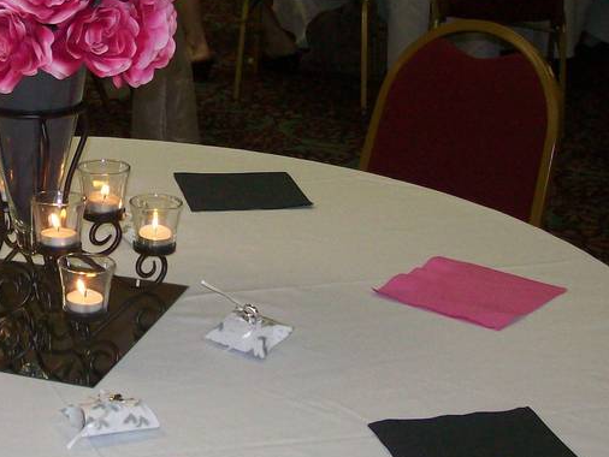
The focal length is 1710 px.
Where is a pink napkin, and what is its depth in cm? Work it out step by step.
Pixel: (471, 292)
Endpoints: (377, 288), (562, 292)
Apparent span = sqrt((562 - 377)^2 + (292 - 288)^2) = 185 px
Actual span ≈ 23.1 cm
Distance = focal length * actual span / apparent span = 1710 * 23.1 / 185 = 213.5 cm
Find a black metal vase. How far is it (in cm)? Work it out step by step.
Pixel: (34, 137)
Endpoints: (19, 233), (46, 73)
Apparent span = sqrt((46 - 19)^2 + (233 - 73)^2) = 162 px
Actual span ≈ 20.0 cm
Distance = focal length * actual span / apparent span = 1710 * 20.0 / 162 = 211.1 cm
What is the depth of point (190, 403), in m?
1.891
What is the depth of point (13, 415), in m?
1.875
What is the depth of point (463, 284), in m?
2.143
